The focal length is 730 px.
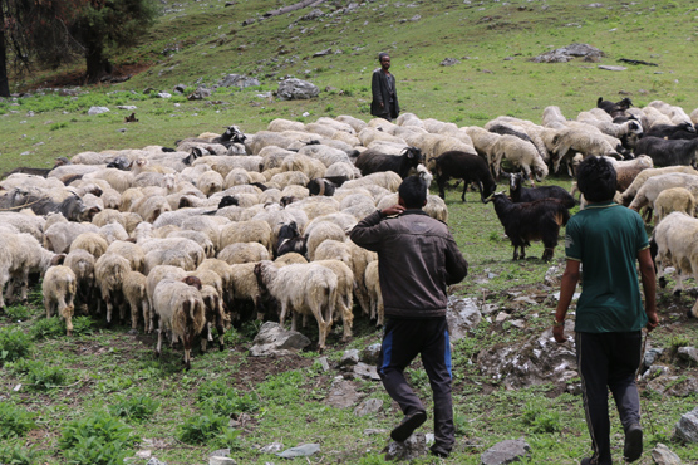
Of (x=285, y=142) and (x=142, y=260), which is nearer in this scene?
(x=142, y=260)

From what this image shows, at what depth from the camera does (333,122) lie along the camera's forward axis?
17.9 metres

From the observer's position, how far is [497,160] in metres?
15.3

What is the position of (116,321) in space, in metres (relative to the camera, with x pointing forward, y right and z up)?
(9.61, -3.08, -1.16)

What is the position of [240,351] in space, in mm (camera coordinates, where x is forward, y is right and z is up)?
(8394, -1249, -1359)

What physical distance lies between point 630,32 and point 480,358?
25.5m

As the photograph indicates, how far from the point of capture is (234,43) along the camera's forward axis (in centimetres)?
3500

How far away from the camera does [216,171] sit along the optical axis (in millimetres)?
14705

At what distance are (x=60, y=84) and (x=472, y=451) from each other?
35040 mm

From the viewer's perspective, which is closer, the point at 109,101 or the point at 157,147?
the point at 157,147

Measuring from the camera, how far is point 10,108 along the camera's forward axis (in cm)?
2335

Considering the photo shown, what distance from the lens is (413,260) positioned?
567 cm

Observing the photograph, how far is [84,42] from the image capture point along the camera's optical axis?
33.6 m

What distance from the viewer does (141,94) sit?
2515cm

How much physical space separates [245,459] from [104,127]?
1576 centimetres

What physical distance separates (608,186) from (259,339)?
472 cm

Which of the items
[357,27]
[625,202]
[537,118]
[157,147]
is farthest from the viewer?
[357,27]

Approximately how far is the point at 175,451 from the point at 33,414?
5.10 ft

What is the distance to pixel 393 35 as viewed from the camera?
3191 cm

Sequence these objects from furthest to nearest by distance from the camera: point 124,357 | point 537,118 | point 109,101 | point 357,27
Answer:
point 357,27, point 109,101, point 537,118, point 124,357

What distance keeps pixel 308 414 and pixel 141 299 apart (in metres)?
3.28

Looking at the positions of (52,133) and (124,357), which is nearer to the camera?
(124,357)

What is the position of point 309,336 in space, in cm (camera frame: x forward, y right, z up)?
(876, -48, -124)
